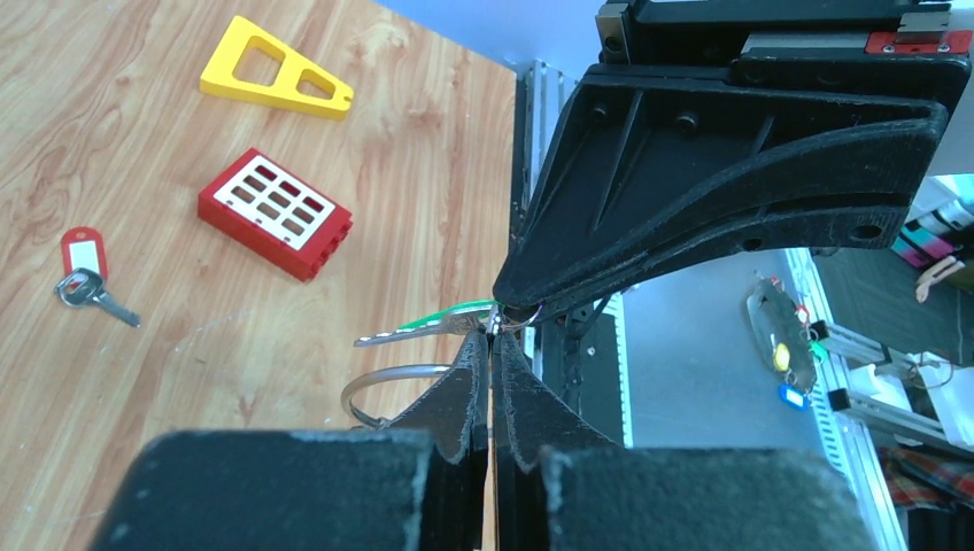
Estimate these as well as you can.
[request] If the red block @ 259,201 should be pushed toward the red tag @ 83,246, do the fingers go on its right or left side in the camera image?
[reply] Right
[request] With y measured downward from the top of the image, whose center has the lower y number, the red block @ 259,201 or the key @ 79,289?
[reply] The red block
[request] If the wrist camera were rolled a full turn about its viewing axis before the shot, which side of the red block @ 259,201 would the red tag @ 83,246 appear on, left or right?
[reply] Left
